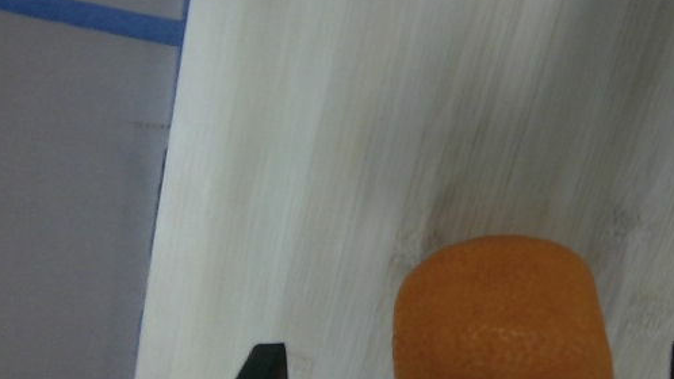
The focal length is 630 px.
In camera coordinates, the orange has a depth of 0.18 metres.
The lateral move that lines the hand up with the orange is 0.01 metres to the right.
